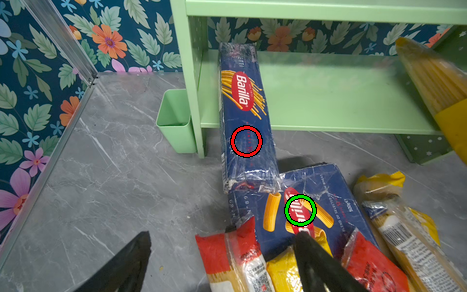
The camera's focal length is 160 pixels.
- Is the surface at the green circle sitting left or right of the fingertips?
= right
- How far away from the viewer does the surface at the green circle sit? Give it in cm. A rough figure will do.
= 26
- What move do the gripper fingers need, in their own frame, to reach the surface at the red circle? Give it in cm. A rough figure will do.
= right: 3, up: 1, forward: 12
